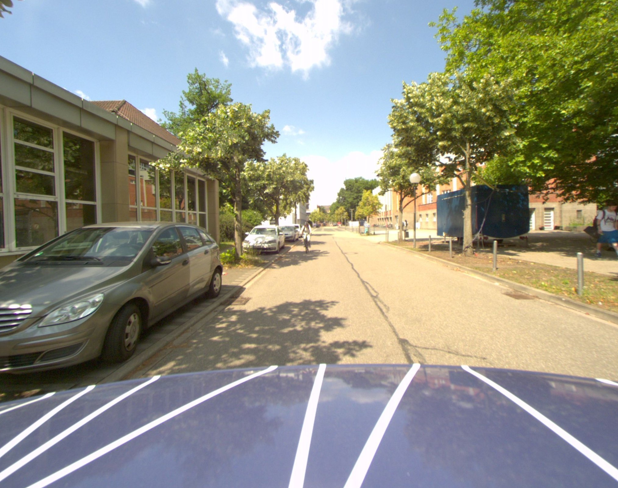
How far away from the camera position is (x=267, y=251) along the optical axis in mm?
13721

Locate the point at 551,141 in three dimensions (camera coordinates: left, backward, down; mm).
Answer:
(-8114, -8637, -3422)

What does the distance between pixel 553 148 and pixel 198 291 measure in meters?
11.7

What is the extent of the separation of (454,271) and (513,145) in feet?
13.7

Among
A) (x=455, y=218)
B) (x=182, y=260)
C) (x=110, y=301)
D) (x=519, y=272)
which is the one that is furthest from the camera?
(x=455, y=218)

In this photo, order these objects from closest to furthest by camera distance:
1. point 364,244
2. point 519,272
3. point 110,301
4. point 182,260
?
point 110,301
point 182,260
point 519,272
point 364,244

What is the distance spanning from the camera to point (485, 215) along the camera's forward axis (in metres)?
12.4

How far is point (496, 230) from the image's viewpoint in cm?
1246

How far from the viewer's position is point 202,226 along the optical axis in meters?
16.1

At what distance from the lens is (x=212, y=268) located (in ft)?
19.3

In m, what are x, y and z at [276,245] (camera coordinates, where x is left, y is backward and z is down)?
(1.58, -14.11, 0.05)

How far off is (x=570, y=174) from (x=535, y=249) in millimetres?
11519

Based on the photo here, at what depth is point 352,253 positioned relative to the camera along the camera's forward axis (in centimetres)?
1480

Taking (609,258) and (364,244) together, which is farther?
(364,244)

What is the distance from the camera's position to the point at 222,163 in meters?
8.51

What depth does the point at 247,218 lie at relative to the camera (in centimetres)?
2654

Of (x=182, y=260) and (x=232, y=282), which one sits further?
(x=232, y=282)

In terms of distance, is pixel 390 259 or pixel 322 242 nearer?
pixel 390 259

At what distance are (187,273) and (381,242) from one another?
17632mm

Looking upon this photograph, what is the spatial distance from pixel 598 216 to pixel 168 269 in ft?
40.3

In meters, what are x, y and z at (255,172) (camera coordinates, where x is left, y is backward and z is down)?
(3.44, -18.14, -4.75)

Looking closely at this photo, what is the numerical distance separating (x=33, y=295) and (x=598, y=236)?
1332 cm

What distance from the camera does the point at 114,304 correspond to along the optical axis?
3174 millimetres
